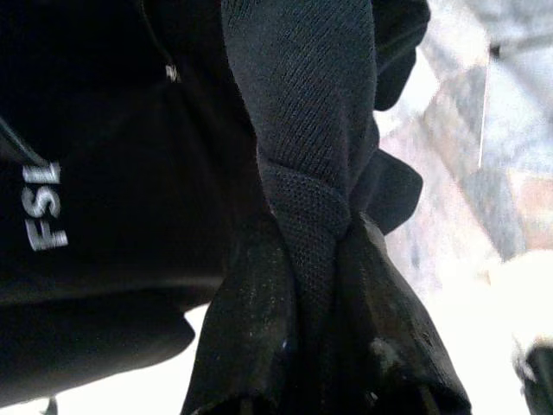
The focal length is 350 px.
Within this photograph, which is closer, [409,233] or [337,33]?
[337,33]

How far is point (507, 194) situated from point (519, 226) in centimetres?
6.3

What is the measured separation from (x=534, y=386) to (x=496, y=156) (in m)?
0.407

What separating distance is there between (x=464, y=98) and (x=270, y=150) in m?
0.761

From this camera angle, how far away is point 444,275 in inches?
25.26

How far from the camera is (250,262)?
0.064 meters

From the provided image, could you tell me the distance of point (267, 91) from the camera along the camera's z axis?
0.248ft

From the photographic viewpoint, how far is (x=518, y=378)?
593 millimetres

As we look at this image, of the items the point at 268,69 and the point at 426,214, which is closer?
the point at 268,69

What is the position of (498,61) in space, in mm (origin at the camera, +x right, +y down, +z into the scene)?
(449, -295, 706)

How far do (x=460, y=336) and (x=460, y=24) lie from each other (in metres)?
0.634

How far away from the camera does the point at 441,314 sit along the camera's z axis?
0.630 m

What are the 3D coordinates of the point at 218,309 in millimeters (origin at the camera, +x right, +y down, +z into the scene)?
(-10, 18, 60)

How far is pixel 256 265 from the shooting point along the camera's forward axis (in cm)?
6.3

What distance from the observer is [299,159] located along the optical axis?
0.071 m

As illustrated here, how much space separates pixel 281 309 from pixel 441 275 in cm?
66.7

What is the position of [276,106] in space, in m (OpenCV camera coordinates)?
(-0.001, -0.021, 0.074)

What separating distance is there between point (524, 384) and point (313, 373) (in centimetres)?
72.2

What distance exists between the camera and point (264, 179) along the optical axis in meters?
0.074

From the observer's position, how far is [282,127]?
0.073 metres
